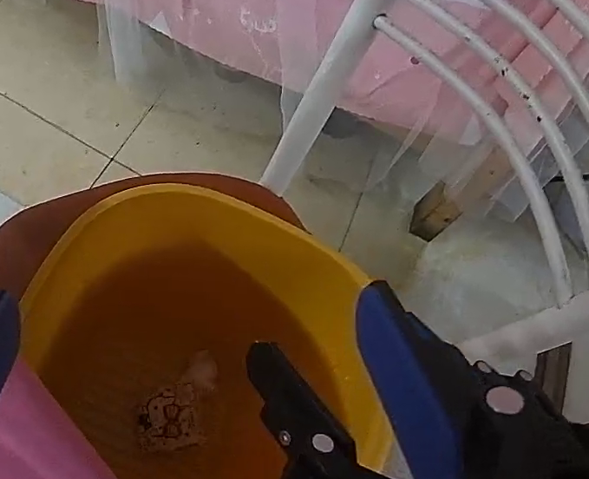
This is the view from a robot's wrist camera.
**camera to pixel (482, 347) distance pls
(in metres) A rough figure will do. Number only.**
0.44

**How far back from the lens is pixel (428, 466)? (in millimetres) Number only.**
82

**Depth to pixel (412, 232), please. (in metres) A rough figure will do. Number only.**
1.19

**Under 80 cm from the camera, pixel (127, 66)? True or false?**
False

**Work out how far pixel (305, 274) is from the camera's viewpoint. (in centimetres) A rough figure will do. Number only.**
37

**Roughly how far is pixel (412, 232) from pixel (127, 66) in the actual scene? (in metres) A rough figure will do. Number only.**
0.72

